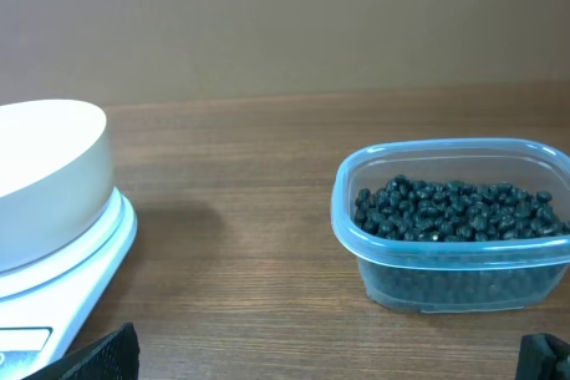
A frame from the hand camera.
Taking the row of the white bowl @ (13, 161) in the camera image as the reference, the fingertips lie below it.
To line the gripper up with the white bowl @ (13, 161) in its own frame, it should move 27.8 cm left and 3.8 cm down.
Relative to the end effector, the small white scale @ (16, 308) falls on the left.
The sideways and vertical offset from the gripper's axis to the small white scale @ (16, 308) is 21.0 cm left and 10.1 cm down.
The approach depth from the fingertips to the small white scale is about 13.8 cm.
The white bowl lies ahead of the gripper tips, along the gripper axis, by 25.4 cm.
